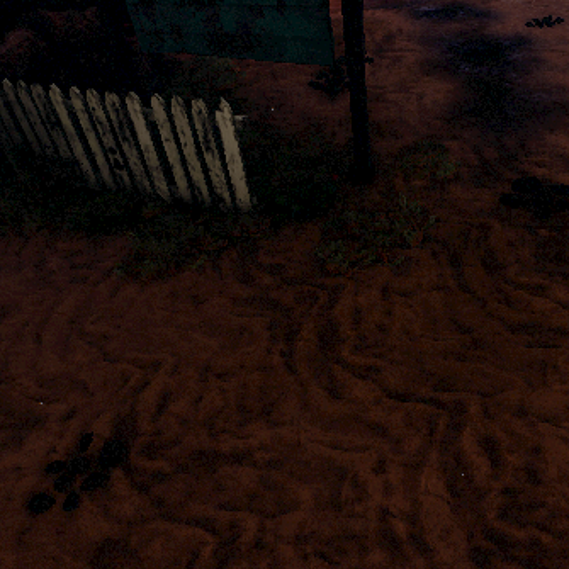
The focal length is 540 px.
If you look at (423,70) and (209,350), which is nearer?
(209,350)

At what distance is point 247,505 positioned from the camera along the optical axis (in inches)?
106

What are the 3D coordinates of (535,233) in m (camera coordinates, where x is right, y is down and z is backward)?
(2.01, -0.39, -4.22)

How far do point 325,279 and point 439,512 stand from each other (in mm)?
2071

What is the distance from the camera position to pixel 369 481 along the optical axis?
2.65 m

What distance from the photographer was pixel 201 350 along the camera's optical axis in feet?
12.2

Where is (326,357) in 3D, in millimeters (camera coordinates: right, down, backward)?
(288, 490, -3481)

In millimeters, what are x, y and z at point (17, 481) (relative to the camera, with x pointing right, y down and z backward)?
(-1469, 1118, -3087)

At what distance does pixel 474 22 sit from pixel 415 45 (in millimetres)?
1452

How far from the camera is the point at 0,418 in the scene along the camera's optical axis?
3556 millimetres

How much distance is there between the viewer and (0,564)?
8.74 ft

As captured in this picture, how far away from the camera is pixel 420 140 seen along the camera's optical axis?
5.86 m

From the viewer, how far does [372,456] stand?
109 inches

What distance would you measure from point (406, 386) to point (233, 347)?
122cm

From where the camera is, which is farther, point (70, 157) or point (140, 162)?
point (70, 157)

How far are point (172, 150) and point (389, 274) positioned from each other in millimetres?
2329

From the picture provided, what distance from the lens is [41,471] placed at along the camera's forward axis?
3.14 meters

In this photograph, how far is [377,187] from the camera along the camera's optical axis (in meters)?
5.19

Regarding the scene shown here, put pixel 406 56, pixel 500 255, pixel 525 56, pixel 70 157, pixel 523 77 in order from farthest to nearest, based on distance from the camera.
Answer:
pixel 406 56, pixel 525 56, pixel 523 77, pixel 70 157, pixel 500 255

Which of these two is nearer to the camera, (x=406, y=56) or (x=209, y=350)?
(x=209, y=350)

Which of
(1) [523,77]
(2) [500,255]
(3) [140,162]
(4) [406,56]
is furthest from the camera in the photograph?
(4) [406,56]

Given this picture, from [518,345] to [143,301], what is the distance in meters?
2.76

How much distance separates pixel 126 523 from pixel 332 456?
3.62 ft
